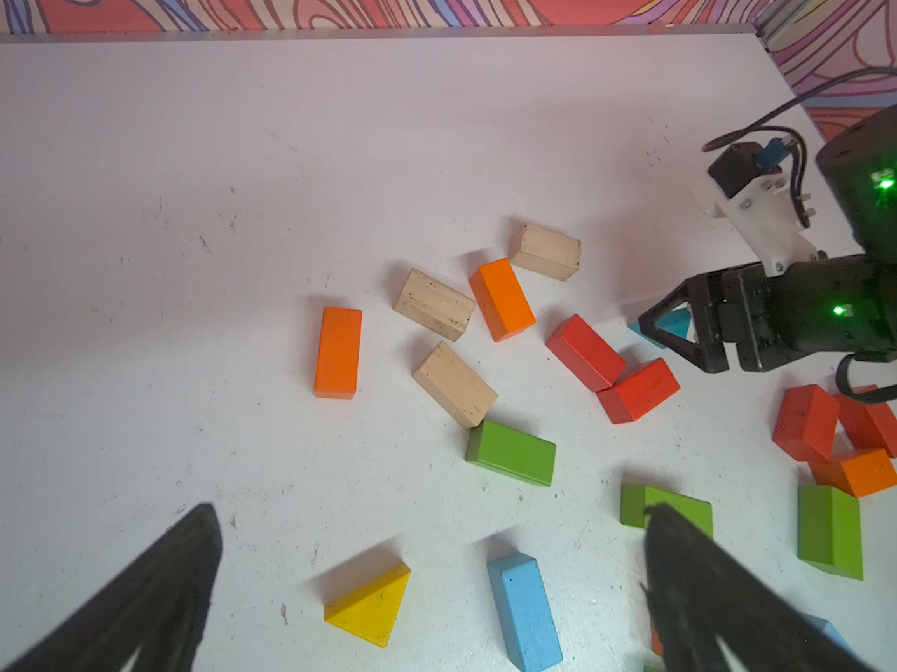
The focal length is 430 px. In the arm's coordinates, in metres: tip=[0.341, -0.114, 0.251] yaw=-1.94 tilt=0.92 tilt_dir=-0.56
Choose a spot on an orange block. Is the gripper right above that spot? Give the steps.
Orange block: at (494, 283)
Spot straight below the gripper: (346, 505)
Gap right in the picture ≈ 0.112 m
Gap up in the picture ≈ 0.161 m
Picture right, in the arm's axes = (cos(yaw), sin(yaw)) = (cos(-1.94), sin(-1.94)) = (-0.361, -0.933)
Picture up, in the arm's axes = (-sin(yaw), cos(yaw)) = (0.933, -0.361)
Move = gap right · picture right + gap up · picture up = 0.112 · (-0.361, -0.933) + 0.161 · (0.933, -0.361) = (0.110, -0.163) m
New position = tip + move = (0.341, -0.114) + (0.110, -0.163) = (0.451, -0.277) m
Length of the move = √(0.110² + (-0.163)²) = 0.197 m
Lined up (within 0.02 m)? 0.197 ≥ 0.02, so no
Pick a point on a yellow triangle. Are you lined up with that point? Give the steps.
Yellow triangle: at (362, 611)
Spot straight below the gripper: (346, 505)
Gap right in the picture ≈ 0.012 m
Gap up in the picture ≈ -0.055 m
Picture right, in the arm's axes = (cos(yaw), sin(yaw)) = (cos(-1.94), sin(-1.94)) = (-0.361, -0.933)
Picture up, in the arm's axes = (-sin(yaw), cos(yaw)) = (0.933, -0.361)
Move = gap right · picture right + gap up · picture up = 0.012 · (-0.361, -0.933) + (-0.055) · (0.933, -0.361) = (-0.056, 0.009) m
New position = tip + move = (0.341, -0.114) + (-0.056, 0.009) = (0.285, -0.105) m
Length of the move = √((-0.056)² + 0.009²) = 0.057 m
Lined up (within 0.02 m)? 0.057 ≥ 0.02, so no
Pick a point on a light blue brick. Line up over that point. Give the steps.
Light blue brick: at (532, 643)
Spot straight below the gripper: (346, 505)
Gap right in the picture ≈ 0.123 m
Gap up in the picture ≈ -0.077 m
Picture right, in the arm's axes = (cos(yaw), sin(yaw)) = (cos(-1.94), sin(-1.94)) = (-0.361, -0.933)
Picture up, in the arm's axes = (-sin(yaw), cos(yaw)) = (0.933, -0.361)
Move = gap right · picture right + gap up · picture up = 0.123 · (-0.361, -0.933) + (-0.077) · (0.933, -0.361) = (-0.116, -0.087) m
New position = tip + move = (0.341, -0.114) + (-0.116, -0.087) = (0.225, -0.201) m
Length of the move = √((-0.116)² + (-0.087)²) = 0.145 m
Lined up before the move (within 0.02 m)? 0.145 ≥ 0.02, so no
